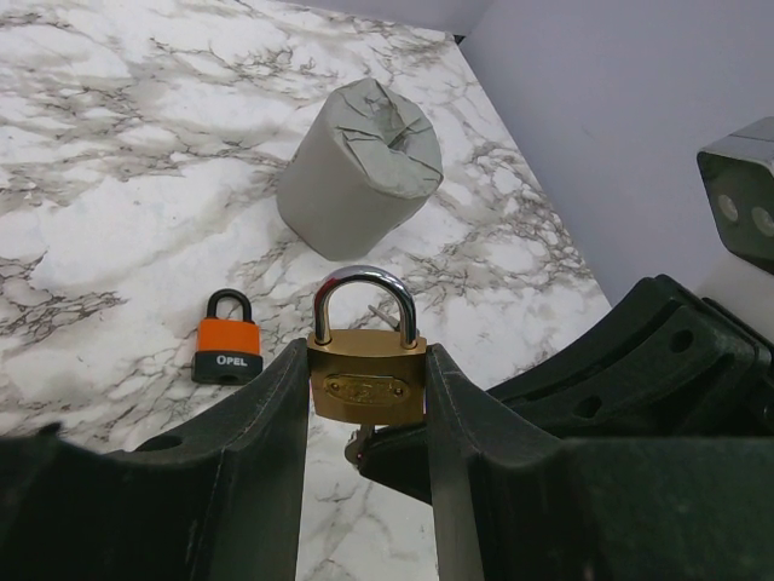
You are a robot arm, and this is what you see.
Query: If I poke the left side of the brass padlock @ (367,372), as seen in the image, does it move closer to the orange padlock @ (226,360)?
Result: No.
Query: If the brass padlock @ (367,372) slid into the orange padlock @ (226,360), which way would the orange padlock @ (226,360) get knocked from the camera's view, left or right?
Result: Left.
